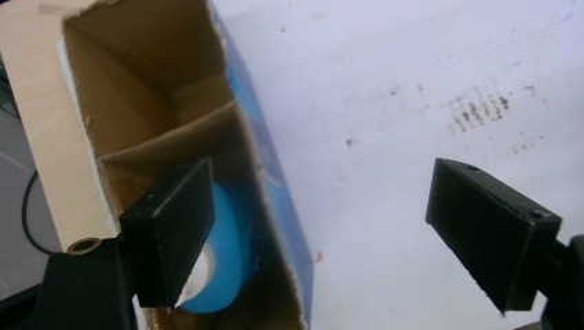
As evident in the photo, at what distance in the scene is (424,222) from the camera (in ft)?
1.104

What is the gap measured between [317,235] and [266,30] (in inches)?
9.88

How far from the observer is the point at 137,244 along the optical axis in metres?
0.068

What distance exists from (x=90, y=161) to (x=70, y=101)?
0.085 m

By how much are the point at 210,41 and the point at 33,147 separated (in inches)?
11.96

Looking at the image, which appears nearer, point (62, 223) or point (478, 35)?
point (478, 35)

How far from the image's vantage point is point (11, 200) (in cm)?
113.1

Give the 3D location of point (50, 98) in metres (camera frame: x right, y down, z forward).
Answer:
(-0.322, -0.089, 0.394)

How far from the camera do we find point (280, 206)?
8.74 inches

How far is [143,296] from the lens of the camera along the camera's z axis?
72 mm

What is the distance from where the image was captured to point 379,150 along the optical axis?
344 millimetres

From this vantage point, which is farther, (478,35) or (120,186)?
(478,35)

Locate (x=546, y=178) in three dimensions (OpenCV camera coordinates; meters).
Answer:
(0.283, 0.014, 0.330)

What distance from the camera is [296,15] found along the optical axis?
35.8 cm

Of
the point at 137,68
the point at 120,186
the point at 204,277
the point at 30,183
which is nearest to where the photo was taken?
the point at 204,277

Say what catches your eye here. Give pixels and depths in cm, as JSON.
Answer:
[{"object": "blue tape roll", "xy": [225, 259], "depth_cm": 17.8}, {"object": "box", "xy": [138, 83], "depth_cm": 28.1}]

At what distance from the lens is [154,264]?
0.228 feet

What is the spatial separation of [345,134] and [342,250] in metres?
0.134
